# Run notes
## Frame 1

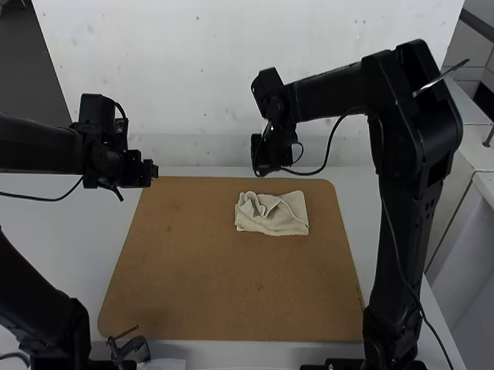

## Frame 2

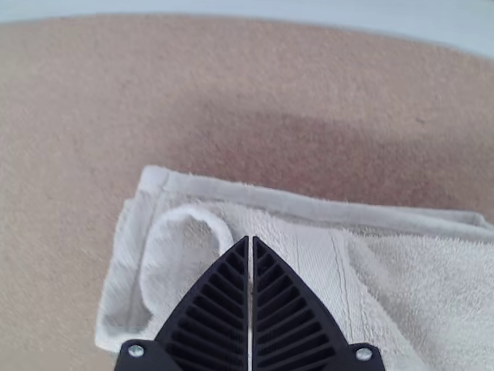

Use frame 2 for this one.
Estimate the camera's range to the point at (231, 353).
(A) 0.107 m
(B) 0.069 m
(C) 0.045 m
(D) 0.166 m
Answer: A
